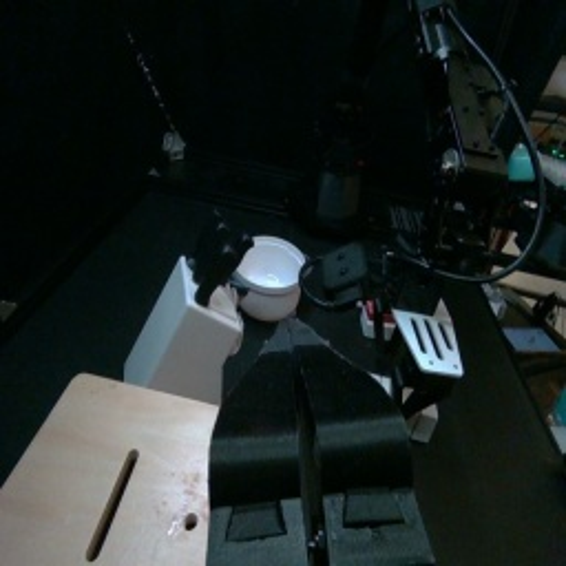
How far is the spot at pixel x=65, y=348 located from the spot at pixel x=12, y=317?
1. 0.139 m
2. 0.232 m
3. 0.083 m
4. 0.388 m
3.

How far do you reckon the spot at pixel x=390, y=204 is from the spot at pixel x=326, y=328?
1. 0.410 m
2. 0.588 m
1.

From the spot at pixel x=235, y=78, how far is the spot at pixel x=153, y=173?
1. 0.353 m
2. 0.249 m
2.

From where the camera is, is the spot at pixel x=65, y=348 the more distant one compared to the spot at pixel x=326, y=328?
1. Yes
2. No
2.

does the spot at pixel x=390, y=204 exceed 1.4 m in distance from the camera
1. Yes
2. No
2.

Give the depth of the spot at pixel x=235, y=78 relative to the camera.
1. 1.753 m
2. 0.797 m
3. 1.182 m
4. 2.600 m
2.

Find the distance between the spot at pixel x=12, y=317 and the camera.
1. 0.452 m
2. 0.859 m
1.

